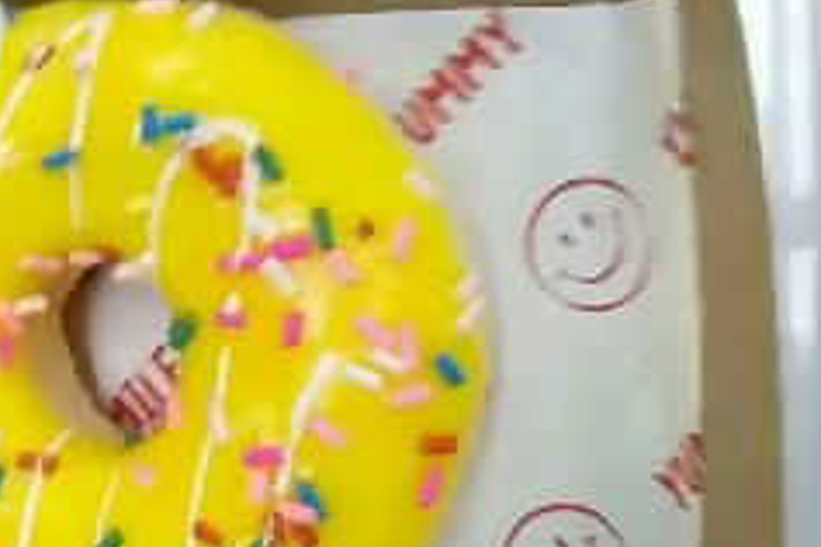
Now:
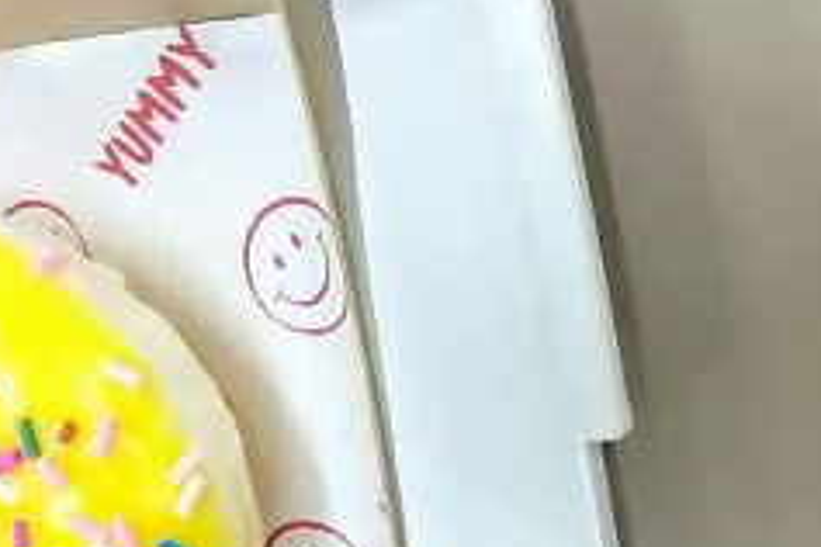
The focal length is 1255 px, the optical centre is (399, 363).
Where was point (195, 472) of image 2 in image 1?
moved
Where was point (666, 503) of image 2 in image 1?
out of view
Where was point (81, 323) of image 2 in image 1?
moved
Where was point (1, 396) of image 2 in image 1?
moved
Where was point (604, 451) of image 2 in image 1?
out of view
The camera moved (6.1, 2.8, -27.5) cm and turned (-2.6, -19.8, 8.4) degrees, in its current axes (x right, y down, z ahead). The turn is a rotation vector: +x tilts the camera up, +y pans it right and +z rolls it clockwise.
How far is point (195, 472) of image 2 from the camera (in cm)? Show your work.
Match in image 1: it moved, so can't triangulate
Depth ≈ 14.6 cm
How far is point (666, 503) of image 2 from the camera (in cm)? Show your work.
Match in image 1: out of view, so can't triangulate
Depth ≈ 41.3 cm
